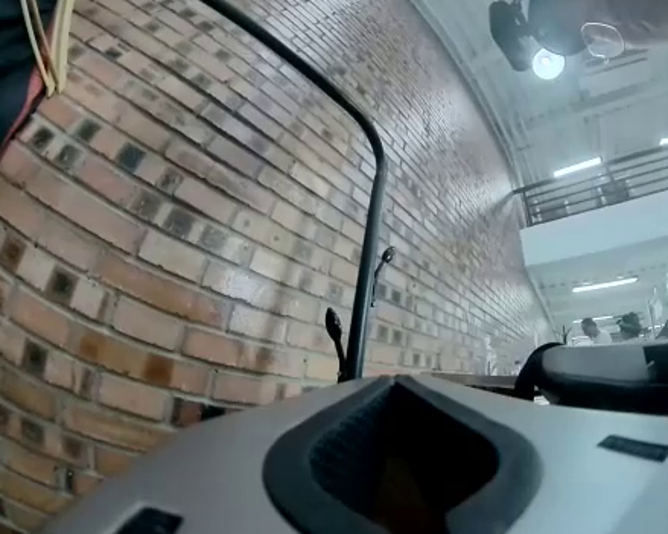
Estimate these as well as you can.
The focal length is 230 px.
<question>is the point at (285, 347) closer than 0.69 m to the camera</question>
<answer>yes</answer>
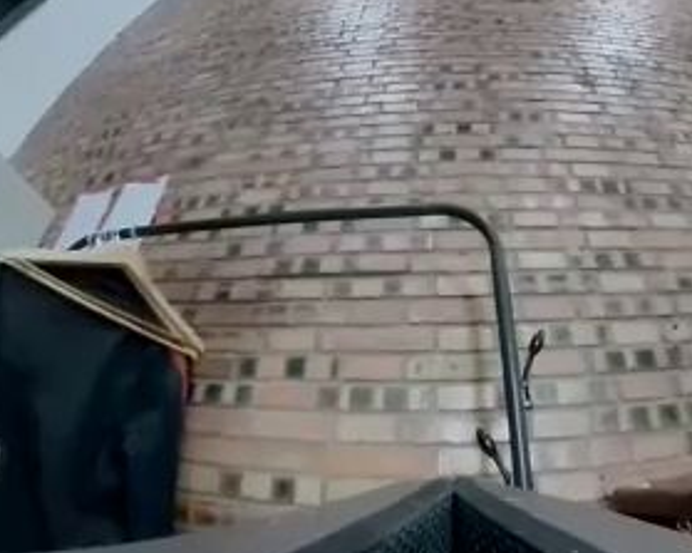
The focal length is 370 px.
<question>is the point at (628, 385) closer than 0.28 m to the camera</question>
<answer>no</answer>
